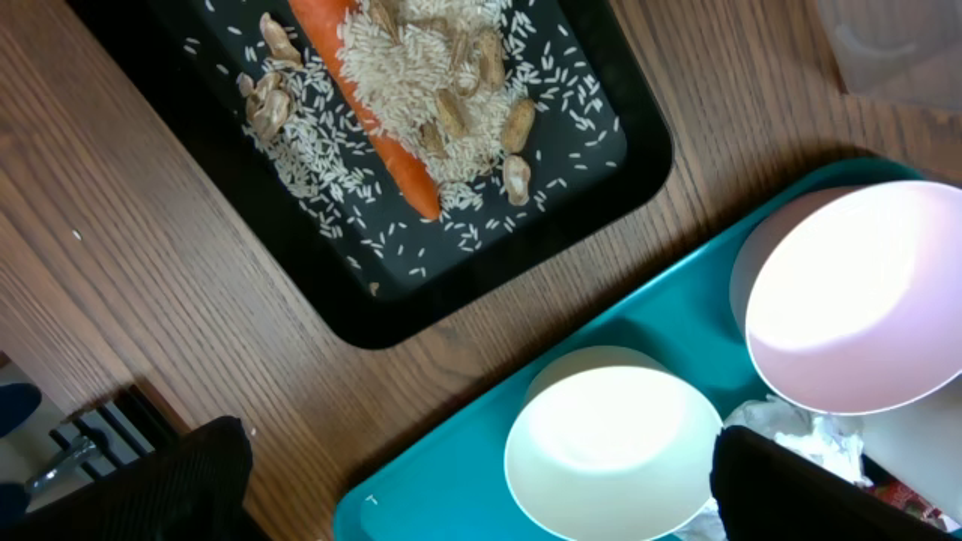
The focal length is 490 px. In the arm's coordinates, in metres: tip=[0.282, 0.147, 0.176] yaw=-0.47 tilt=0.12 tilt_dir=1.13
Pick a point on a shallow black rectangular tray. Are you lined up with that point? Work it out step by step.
Shallow black rectangular tray: pixel (142, 27)
Where the gripper would land: (482, 223)
Gap right in the image ≈ -0.165 m
Gap up in the image ≈ 0.096 m
Image right, in the arm's axes = (cos(yaw), sin(yaw)) = (cos(-0.47), sin(-0.47)) = (0.892, -0.453)
Image up, in the arm's axes = (-sin(yaw), cos(yaw)) = (0.453, 0.892)
Move = gap right × image right + gap up × image up = -0.165 × (0.892, -0.453) + 0.096 × (0.453, 0.892) = (-0.104, 0.160) m
Target = tip + move = (0.282, 0.147) + (-0.104, 0.160) = (0.178, 0.307) m
Length of the move = √((-0.104)² + 0.160²) = 0.191 m
Lined up (within 0.02 m)? 0.191 ≥ 0.02, so no
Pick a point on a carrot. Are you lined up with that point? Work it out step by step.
Carrot: pixel (409, 167)
Where the gripper would land: (482, 223)
Gap right in the image ≈ -0.036 m
Gap up in the image ≈ 0.032 m
Image right, in the arm's axes = (cos(yaw), sin(yaw)) = (cos(-0.47), sin(-0.47)) = (0.892, -0.453)
Image up, in the arm's axes = (-sin(yaw), cos(yaw)) = (0.453, 0.892)
Move = gap right × image right + gap up × image up = -0.036 × (0.892, -0.453) + 0.032 × (0.453, 0.892) = (-0.018, 0.045) m
Target = tip + move = (0.282, 0.147) + (-0.018, 0.045) = (0.264, 0.192) m
Length of the move = √((-0.018)² + 0.045²) = 0.048 m
Lined up (within 0.02 m)? 0.048 ≥ 0.02, so no
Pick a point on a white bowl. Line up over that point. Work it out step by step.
White bowl: pixel (609, 450)
Where the gripper would land: (482, 223)
Gap right in the image ≈ 0.082 m
Gap up in the image ≈ -0.144 m
Image right, in the arm's axes = (cos(yaw), sin(yaw)) = (cos(-0.47), sin(-0.47)) = (0.892, -0.453)
Image up, in the arm's axes = (-sin(yaw), cos(yaw)) = (0.453, 0.892)
Move = gap right × image right + gap up × image up = 0.082 × (0.892, -0.453) + (-0.144) × (0.453, 0.892) = (0.008, -0.166) m
Target = tip + move = (0.282, 0.147) + (0.008, -0.166) = (0.290, -0.019) m
Length of the move = √(0.008² + (-0.166)²) = 0.166 m
Lined up before the move (within 0.02 m)? 0.166 ≥ 0.02, so no
